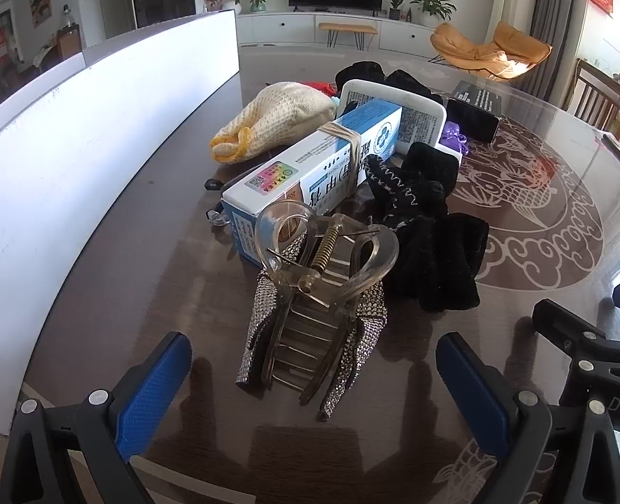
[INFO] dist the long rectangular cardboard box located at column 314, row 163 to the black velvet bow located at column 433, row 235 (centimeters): 6
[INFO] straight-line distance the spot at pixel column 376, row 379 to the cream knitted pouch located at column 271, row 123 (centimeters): 17
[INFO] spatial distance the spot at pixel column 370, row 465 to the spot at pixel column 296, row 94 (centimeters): 23
